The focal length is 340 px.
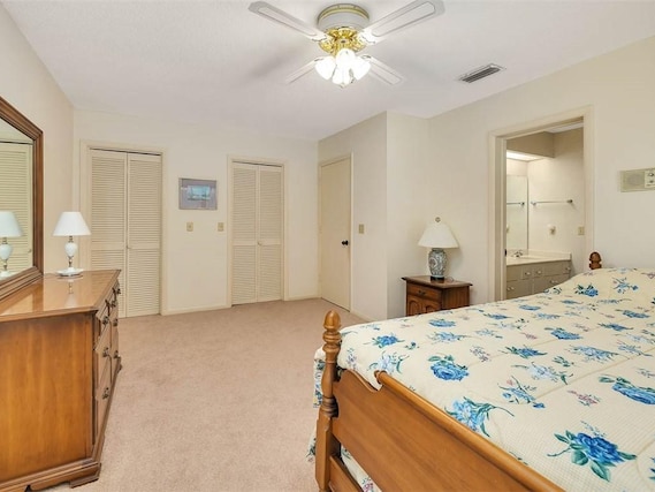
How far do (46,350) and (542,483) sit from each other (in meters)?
1.81

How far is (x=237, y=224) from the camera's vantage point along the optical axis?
4590 millimetres

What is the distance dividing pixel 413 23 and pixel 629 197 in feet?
6.30

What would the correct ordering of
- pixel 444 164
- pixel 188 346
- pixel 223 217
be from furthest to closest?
pixel 223 217 > pixel 444 164 > pixel 188 346

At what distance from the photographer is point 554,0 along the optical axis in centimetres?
187

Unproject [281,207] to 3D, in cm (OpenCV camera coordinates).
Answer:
(-67, -55, 489)

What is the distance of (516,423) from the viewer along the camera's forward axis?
30.3 inches

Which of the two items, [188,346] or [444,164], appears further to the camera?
[444,164]

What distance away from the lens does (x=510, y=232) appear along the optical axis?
14.7ft

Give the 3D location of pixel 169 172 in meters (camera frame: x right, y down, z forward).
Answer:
(-1.94, -0.90, 4.11)

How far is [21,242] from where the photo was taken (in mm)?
1897

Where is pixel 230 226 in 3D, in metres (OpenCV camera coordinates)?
(-1.30, -0.26, 4.51)

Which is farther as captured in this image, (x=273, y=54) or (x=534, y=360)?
(x=273, y=54)

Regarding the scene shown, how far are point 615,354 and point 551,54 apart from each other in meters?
2.24

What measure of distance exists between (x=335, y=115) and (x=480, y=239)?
6.77 feet

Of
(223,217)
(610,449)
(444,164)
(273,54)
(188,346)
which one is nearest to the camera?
(610,449)

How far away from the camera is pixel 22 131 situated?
1.94 meters

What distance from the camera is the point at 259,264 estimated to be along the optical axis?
15.8 feet

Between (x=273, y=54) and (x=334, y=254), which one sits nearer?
(x=273, y=54)

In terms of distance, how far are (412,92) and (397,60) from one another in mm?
675

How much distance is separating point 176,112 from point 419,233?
3084 millimetres

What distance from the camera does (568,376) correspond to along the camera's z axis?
1.01 meters

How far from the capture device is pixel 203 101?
11.3 ft
